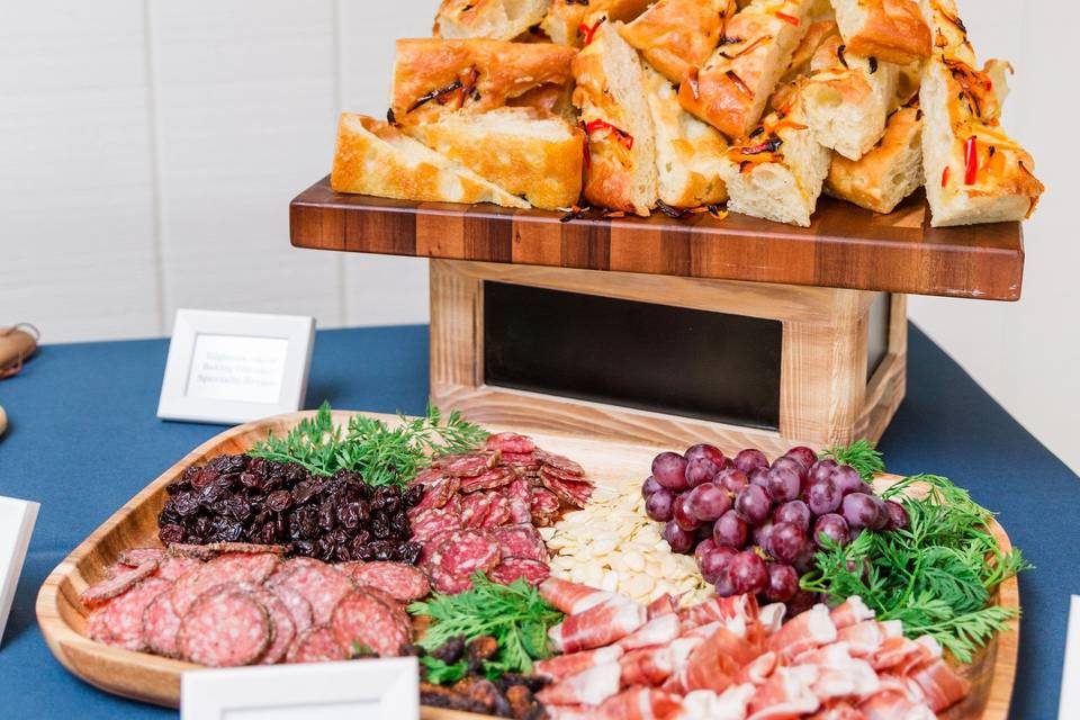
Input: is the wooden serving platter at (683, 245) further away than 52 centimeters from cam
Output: Yep
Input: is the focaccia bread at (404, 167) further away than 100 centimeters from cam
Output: Yep
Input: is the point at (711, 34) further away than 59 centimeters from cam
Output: Yep
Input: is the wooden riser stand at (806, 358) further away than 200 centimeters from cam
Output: Nope
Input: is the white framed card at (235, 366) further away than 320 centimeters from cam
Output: Nope
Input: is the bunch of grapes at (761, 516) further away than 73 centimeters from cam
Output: Yep
